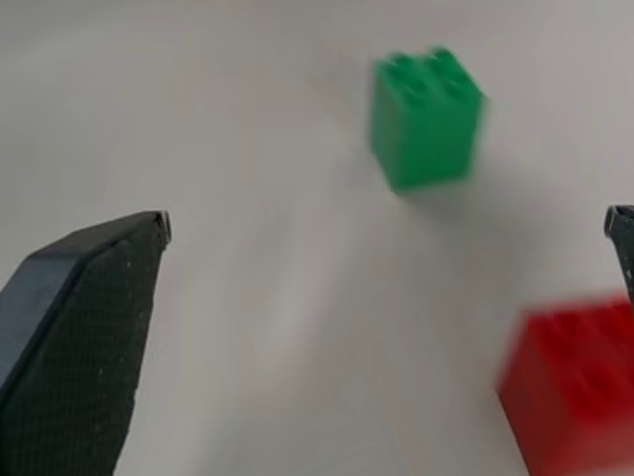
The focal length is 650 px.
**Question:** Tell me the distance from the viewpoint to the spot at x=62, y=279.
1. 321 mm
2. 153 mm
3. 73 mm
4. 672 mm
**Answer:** 3

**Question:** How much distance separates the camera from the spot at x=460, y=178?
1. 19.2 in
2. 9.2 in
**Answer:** 2

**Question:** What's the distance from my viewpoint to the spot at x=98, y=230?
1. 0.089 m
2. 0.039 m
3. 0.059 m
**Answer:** 1

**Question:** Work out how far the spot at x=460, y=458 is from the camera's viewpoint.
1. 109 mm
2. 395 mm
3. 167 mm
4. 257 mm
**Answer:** 3

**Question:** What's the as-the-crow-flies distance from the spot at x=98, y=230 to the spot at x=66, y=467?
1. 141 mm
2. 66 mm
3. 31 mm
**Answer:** 3

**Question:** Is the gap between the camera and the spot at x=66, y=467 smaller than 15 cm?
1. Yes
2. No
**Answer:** 1

